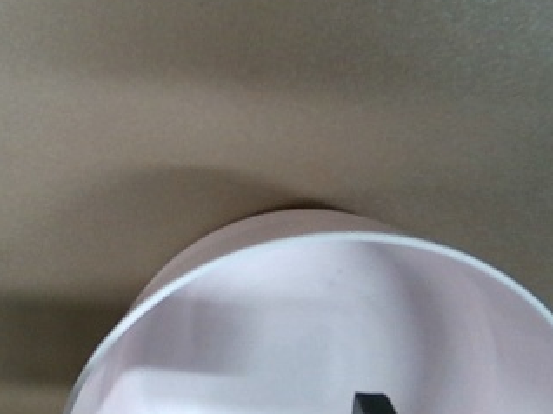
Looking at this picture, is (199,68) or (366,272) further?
(366,272)

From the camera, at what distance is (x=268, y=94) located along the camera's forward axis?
0.533ft

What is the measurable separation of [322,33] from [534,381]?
9.5cm

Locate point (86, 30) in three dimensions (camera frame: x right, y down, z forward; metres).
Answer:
(-0.044, -0.041, 0.151)

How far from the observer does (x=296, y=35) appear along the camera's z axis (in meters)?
0.16

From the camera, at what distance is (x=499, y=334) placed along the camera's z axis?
0.17 metres

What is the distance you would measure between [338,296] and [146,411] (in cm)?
6.1

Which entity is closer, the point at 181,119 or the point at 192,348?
the point at 181,119

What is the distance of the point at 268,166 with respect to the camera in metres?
0.17

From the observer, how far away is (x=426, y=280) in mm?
182

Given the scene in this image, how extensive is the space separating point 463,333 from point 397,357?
0.02 metres

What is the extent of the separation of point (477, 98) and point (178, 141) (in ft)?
0.24

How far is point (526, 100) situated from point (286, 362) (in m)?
0.09

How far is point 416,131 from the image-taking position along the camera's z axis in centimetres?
17.1

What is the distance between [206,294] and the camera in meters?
0.18

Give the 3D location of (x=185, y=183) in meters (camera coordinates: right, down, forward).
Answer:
(-0.023, -0.006, 0.167)

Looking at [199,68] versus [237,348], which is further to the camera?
[237,348]

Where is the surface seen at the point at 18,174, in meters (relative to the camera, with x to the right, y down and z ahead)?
(-0.064, -0.008, 0.160)

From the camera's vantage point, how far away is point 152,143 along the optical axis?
162mm

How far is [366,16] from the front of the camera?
0.16 m

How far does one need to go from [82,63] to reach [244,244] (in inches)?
2.31
